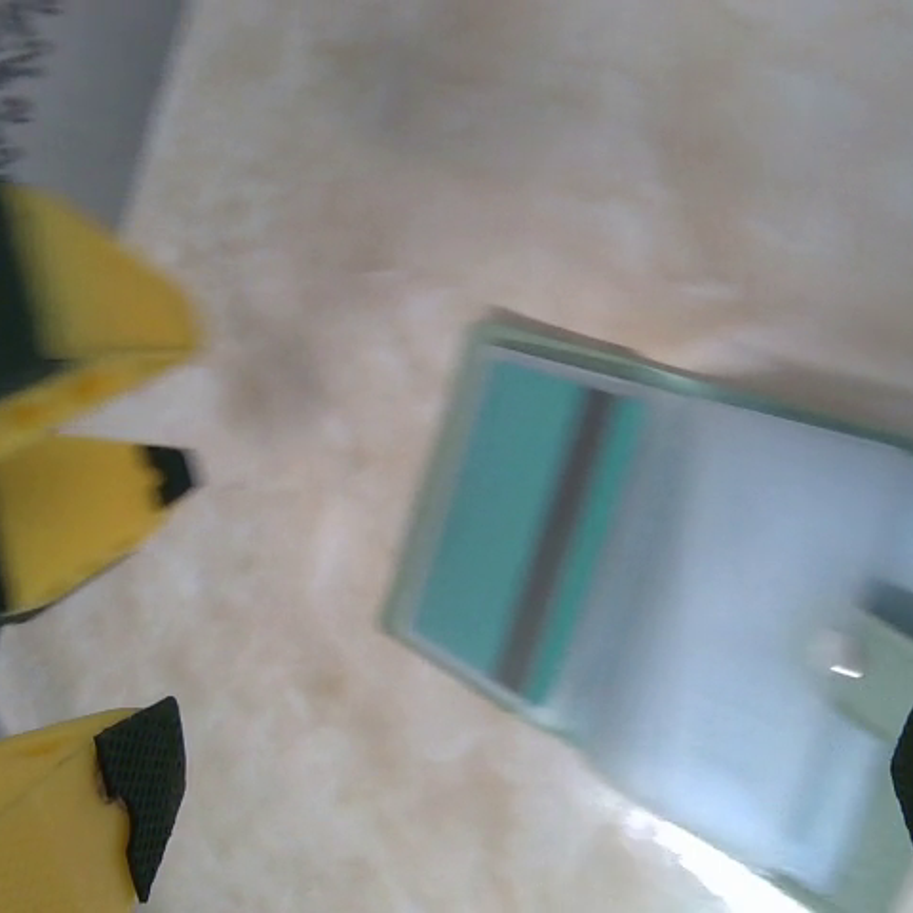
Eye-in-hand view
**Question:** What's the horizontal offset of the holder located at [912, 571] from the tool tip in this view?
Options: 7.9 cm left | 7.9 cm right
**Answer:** 7.9 cm right

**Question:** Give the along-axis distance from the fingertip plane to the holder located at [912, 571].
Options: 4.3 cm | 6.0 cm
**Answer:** 6.0 cm

